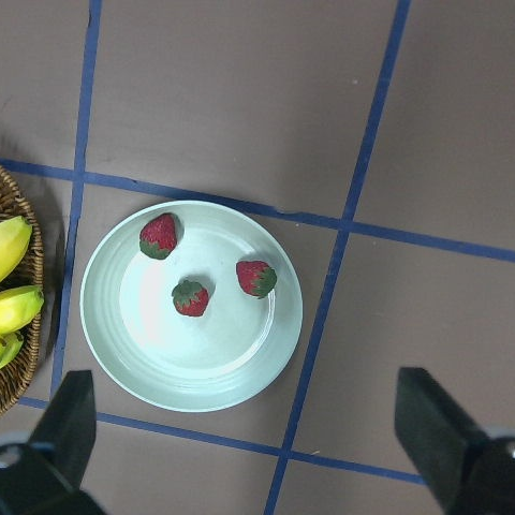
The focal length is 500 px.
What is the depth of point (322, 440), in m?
0.493
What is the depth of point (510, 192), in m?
0.419
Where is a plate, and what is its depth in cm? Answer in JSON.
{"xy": [210, 362], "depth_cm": 47.1}
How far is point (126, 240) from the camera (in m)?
0.438
